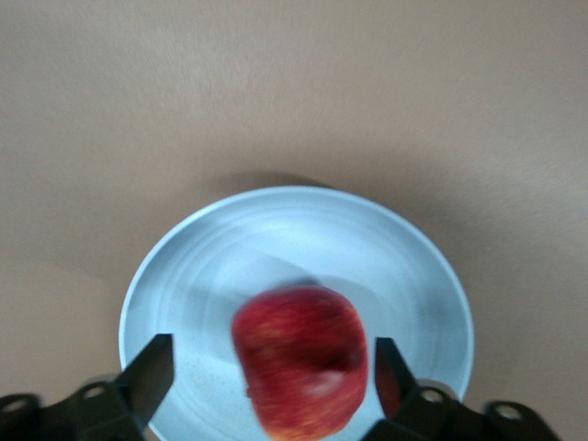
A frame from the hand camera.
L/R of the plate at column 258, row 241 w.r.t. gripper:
left
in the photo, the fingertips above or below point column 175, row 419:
above
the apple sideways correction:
0.5 inches to the right
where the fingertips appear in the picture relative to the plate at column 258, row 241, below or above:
below
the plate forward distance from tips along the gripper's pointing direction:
1.8 inches
